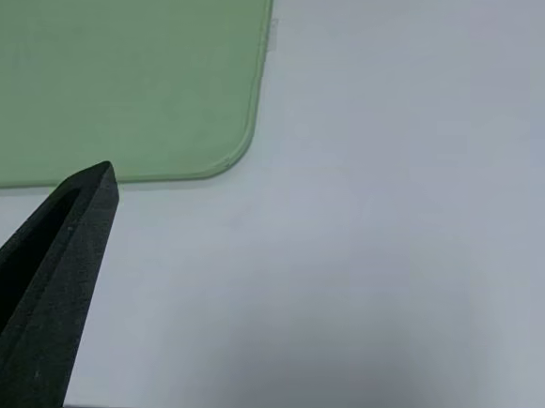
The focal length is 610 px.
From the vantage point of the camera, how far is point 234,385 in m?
0.33

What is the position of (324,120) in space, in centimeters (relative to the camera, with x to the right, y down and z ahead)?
(3.4, -5.4, 39.6)

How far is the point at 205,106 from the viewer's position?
1.401 ft

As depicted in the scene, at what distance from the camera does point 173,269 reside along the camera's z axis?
0.38 metres

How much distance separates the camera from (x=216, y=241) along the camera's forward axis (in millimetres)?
376

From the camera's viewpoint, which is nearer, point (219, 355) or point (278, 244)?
point (219, 355)

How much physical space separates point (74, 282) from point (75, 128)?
0.37 meters

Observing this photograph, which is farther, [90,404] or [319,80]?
[319,80]

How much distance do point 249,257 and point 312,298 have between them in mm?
48

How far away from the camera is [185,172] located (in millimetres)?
405

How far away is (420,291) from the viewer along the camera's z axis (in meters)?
0.33

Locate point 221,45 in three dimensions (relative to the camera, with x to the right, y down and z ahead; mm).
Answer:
(-37, -117, 452)

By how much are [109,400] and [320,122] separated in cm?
21.2

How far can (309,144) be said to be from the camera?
39.1 cm

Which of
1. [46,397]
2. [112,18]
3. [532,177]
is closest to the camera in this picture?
[46,397]

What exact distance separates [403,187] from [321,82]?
0.10m

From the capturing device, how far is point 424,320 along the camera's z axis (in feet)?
1.04

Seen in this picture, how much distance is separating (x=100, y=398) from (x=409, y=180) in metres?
0.22

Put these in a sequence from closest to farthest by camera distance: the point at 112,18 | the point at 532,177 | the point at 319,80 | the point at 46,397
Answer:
the point at 46,397
the point at 532,177
the point at 319,80
the point at 112,18

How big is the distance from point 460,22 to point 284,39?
4.83 inches

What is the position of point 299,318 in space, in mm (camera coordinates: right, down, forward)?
(15, 64, 337)

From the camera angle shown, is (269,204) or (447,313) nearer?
(447,313)

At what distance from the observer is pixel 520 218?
33.0cm
